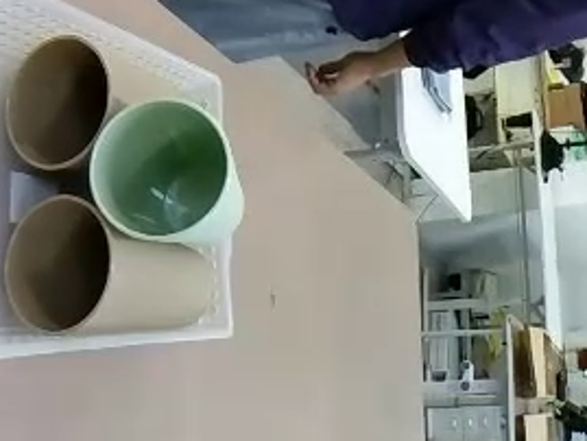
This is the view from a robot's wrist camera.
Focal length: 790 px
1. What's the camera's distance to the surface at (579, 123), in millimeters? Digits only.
3654
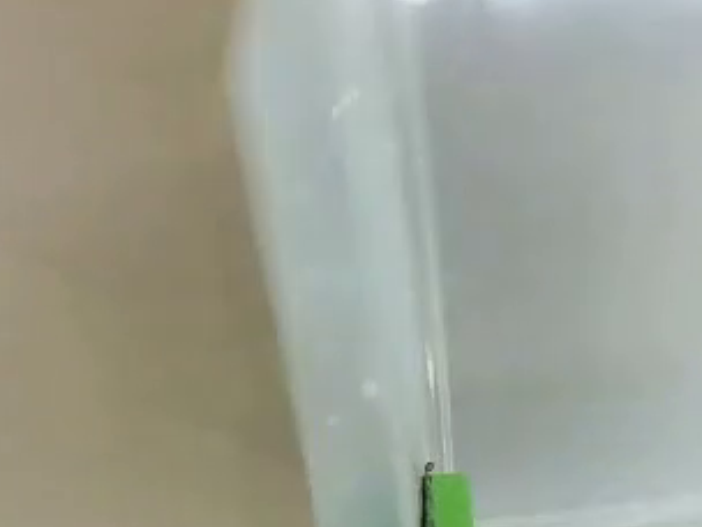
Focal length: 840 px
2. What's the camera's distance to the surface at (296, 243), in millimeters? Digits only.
175
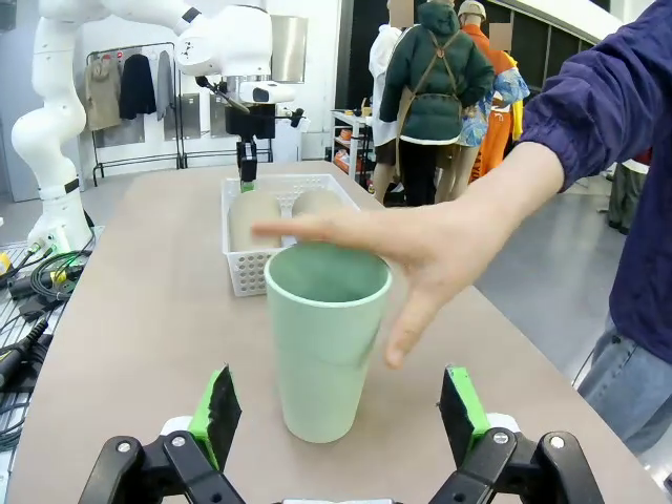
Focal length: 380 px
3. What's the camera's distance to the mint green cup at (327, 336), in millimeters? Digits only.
234
